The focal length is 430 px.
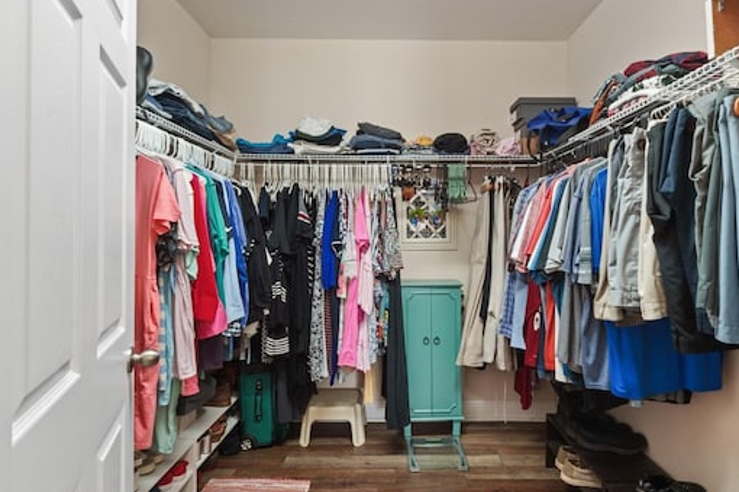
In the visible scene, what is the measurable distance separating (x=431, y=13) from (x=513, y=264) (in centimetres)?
163

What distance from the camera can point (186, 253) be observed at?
5.53 ft

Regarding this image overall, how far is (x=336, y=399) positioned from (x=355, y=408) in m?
0.14

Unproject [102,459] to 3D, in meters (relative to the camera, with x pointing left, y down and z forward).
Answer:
(0.51, 0.41, 0.86)

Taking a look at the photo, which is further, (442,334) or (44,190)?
(442,334)

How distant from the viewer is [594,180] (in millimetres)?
1481

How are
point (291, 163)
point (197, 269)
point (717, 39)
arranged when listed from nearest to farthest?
point (717, 39), point (197, 269), point (291, 163)

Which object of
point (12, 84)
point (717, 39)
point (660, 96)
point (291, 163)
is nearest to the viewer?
point (12, 84)

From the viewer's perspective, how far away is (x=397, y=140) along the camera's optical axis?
106 inches

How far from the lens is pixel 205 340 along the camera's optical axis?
74.3 inches

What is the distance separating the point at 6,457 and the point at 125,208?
0.59 metres

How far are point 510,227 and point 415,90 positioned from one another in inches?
47.6

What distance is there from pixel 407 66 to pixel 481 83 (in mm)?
535

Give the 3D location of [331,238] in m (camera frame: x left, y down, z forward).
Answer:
(0.21, -0.04, 2.47)

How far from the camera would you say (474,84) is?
2945 mm

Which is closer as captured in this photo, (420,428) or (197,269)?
(197,269)

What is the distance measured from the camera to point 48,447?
2.04 feet

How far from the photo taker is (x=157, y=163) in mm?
1577

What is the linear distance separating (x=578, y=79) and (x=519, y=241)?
1461 millimetres

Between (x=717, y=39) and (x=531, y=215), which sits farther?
(x=531, y=215)

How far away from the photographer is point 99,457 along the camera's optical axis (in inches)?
33.1

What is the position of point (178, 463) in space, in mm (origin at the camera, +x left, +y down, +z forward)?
(894, 1027, 2103)

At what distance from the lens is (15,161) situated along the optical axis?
1.71 ft
